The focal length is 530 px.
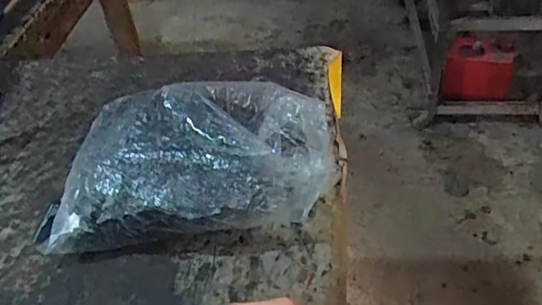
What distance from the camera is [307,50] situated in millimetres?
781

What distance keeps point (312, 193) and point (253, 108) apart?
4.51 inches

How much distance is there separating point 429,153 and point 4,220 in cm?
146.1

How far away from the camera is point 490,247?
149.5cm

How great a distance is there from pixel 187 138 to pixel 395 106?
1.531m

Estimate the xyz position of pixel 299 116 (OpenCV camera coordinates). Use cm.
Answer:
(3.2, -4.1, 60.4)

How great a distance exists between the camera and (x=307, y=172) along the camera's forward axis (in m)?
0.552

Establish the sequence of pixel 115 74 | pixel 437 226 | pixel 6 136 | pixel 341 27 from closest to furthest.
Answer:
1. pixel 6 136
2. pixel 115 74
3. pixel 437 226
4. pixel 341 27

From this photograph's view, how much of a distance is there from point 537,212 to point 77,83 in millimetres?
1350

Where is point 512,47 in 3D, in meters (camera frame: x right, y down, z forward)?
(0.937, -0.408, 2.056)

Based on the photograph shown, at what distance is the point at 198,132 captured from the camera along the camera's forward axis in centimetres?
53.5

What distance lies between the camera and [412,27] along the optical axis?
2.101m

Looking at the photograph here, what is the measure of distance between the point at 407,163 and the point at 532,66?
0.822m

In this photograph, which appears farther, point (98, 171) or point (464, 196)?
point (464, 196)

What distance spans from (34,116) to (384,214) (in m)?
1.089

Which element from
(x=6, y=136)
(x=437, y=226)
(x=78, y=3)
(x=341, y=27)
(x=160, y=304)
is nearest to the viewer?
(x=160, y=304)

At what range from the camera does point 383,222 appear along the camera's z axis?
5.056 ft

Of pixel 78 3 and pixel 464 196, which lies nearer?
pixel 78 3

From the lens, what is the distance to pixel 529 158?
180.4cm

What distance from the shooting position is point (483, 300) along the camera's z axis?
1.332 m

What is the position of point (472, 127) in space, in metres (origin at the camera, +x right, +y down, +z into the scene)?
(0.698, -0.087, 1.832)

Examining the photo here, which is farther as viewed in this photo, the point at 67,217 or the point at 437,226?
the point at 437,226

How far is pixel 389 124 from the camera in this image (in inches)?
74.83
